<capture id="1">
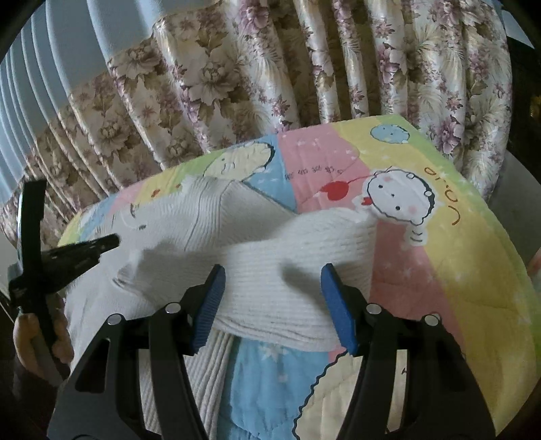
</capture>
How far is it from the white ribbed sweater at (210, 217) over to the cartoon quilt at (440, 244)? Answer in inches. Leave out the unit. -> 11.0
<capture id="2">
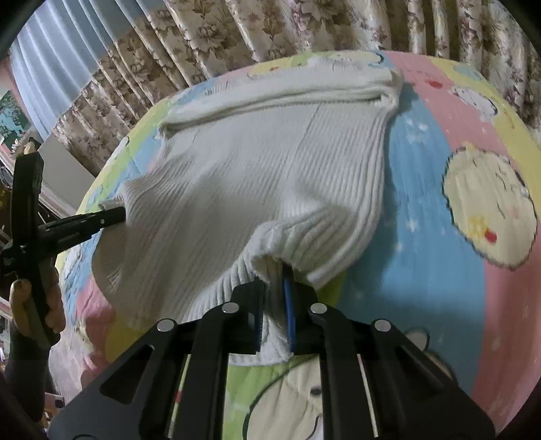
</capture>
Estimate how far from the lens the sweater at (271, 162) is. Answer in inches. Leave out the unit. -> 8.1
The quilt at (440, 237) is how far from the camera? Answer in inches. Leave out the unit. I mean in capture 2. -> 4.7
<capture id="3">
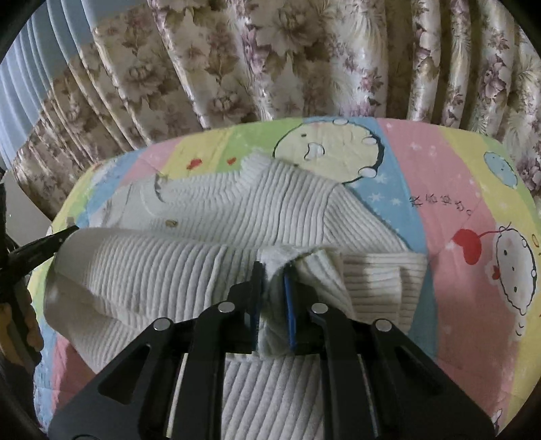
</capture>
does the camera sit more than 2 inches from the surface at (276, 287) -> yep
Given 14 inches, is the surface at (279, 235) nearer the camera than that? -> yep
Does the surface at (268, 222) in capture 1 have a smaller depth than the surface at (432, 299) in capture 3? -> nope
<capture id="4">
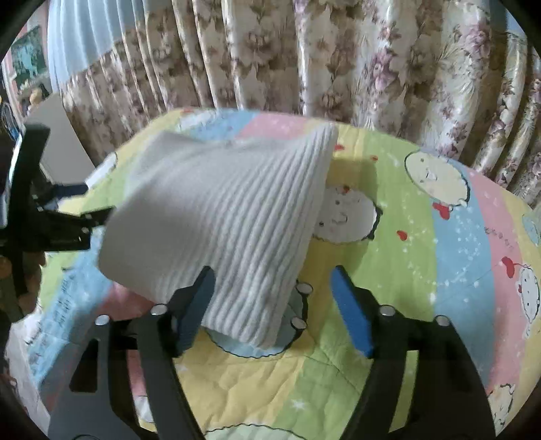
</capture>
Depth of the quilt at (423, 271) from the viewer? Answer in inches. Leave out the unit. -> 6.9
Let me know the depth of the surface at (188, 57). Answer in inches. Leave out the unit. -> 21.7
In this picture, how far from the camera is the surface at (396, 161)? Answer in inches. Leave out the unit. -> 11.5
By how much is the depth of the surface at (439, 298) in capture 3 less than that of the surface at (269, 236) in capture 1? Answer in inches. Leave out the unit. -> 4.2
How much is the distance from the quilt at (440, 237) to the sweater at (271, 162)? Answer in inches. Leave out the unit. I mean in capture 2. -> 6.7
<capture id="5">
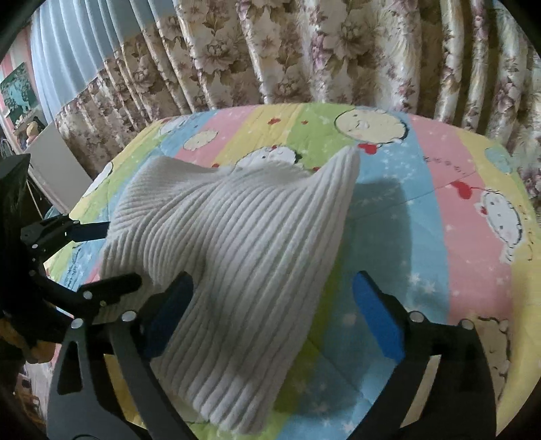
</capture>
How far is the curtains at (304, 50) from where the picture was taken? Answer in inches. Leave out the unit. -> 19.7
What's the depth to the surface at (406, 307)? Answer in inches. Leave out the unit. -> 5.5
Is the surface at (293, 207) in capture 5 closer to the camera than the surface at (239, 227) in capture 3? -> yep
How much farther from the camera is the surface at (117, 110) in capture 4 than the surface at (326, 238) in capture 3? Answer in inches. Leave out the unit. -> 33.0
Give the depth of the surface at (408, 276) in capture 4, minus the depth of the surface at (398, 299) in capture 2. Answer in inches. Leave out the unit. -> 2.5
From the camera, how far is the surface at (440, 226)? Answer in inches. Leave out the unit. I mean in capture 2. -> 4.9
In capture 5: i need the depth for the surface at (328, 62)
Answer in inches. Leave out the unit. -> 16.8
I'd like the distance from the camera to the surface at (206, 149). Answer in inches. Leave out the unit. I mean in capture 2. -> 10.4
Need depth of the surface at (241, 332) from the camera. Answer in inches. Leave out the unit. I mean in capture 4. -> 5.2
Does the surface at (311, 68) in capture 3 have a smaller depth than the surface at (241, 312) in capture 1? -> nope
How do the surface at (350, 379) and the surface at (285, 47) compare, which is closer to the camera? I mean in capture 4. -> surface at (350, 379)
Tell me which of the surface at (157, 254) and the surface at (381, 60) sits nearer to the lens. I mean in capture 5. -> surface at (157, 254)
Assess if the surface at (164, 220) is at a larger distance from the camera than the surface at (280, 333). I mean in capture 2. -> yep
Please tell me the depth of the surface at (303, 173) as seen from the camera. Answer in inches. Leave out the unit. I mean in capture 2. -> 7.2
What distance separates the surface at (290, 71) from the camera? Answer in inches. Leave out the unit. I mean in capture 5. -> 22.6
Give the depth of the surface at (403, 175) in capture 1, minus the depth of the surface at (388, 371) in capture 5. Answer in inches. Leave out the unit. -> 5.3
